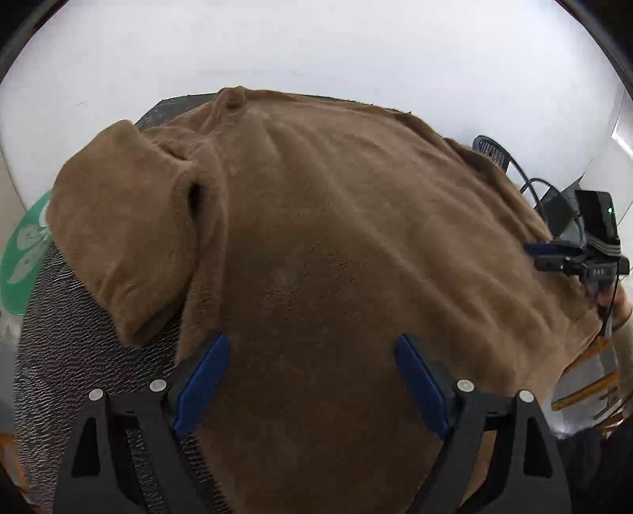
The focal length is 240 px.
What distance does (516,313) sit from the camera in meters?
0.138

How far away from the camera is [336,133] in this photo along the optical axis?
0.876 feet

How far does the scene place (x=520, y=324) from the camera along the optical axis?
13.4 centimetres

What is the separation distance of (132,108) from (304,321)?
2.315 ft

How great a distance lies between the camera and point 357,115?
0.335 metres

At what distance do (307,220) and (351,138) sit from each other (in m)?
0.164

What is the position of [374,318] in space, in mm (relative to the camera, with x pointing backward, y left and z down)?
(-136, -36, 28)

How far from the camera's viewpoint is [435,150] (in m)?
0.300

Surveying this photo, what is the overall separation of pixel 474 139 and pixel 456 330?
942mm

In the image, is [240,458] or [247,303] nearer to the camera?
[240,458]

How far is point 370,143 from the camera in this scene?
26.1 centimetres

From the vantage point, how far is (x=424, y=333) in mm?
131

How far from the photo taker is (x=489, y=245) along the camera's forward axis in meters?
0.183

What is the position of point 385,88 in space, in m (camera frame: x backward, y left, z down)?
(-0.537, -0.210, -0.519)

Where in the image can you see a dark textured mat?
(79, 336)

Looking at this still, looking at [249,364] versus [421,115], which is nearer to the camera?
[249,364]

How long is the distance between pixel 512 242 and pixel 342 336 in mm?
219

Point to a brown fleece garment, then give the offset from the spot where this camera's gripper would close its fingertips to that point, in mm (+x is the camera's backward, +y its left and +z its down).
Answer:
[336, 237], offset (-32, -16, -56)

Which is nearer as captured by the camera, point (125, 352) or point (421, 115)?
point (125, 352)
